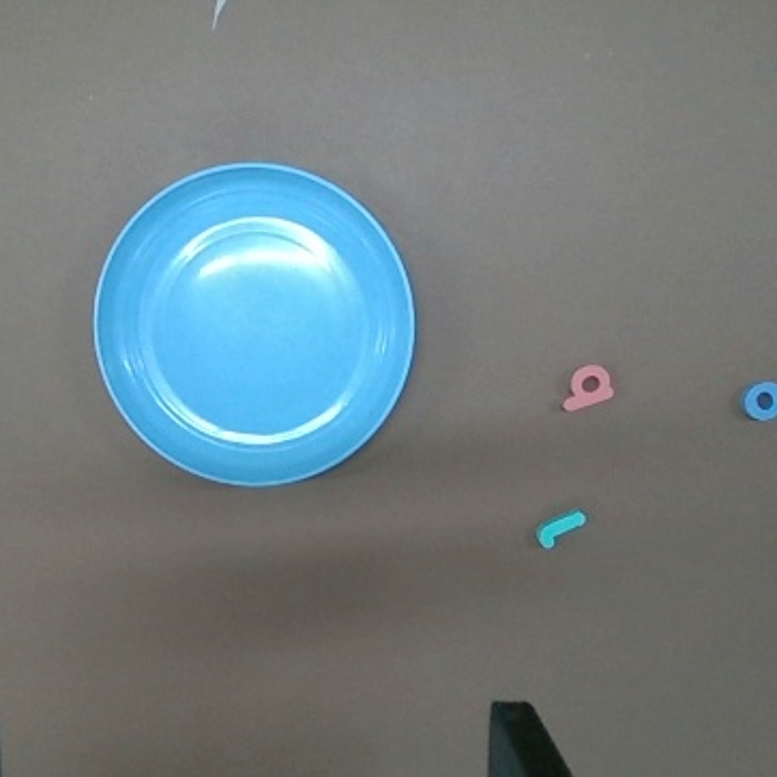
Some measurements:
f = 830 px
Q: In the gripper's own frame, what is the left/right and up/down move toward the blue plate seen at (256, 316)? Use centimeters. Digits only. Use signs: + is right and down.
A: [-1.7, -8.7]
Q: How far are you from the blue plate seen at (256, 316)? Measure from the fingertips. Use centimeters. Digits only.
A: 38.4
